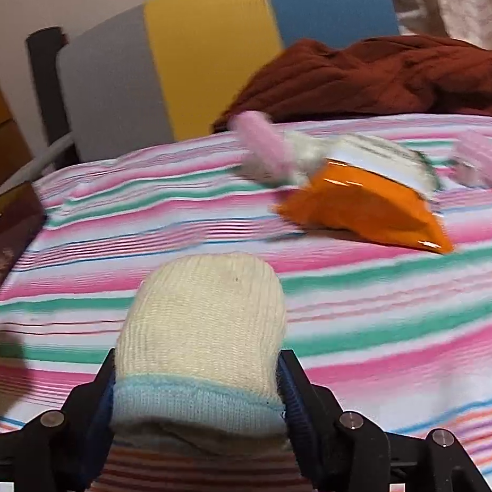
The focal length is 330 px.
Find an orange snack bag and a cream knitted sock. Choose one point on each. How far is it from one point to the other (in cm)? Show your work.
Orange snack bag: pixel (365, 212), depth ≈ 17.9 cm
Cream knitted sock: pixel (201, 325), depth ≈ 9.9 cm
Difference in the image plane ≈ 11.3 cm
Depth difference = 17.9 - 9.9 = 8.0 cm
Total distance = √(difference in the image plane² + depth difference²) = √(11.3² + 8.0²) = 13.8 cm
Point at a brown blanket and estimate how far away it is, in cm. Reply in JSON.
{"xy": [402, 74], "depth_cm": 31.5}
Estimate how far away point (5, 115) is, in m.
1.259
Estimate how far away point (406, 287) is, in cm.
15.6
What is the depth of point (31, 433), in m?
0.067
